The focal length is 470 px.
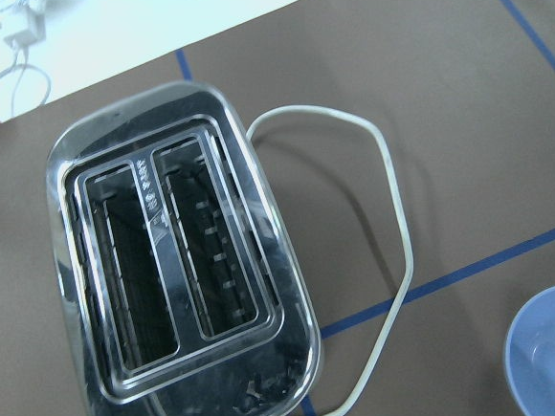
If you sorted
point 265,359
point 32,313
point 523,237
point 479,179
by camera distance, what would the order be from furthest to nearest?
1. point 32,313
2. point 479,179
3. point 523,237
4. point 265,359

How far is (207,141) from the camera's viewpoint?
1.106 feet

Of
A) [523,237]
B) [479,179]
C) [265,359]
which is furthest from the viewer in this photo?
[479,179]

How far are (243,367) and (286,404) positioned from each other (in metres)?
0.032

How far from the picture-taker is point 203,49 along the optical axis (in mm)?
615

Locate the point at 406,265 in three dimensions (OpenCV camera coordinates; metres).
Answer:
(0.130, 0.058, 0.464)

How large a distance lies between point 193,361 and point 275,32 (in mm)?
457

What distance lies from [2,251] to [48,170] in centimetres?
26.3

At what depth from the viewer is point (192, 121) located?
1.127 feet

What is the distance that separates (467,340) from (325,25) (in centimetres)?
41.4

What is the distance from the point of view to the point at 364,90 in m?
0.549

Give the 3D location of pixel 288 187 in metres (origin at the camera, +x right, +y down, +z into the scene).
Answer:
(0.012, -0.022, 0.520)

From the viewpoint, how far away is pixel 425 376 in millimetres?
425

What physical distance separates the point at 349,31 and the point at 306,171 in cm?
20.3

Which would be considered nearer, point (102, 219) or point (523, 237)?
point (102, 219)

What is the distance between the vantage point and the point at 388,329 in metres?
0.441

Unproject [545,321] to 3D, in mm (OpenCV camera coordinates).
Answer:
(248, 106, 414)

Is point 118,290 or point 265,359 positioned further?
point 118,290

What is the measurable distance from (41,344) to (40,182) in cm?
19.3

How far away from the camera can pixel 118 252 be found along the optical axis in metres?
0.332

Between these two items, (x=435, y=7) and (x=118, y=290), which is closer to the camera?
(x=118, y=290)

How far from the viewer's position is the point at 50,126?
2.008 feet

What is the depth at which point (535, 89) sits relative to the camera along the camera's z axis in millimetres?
510
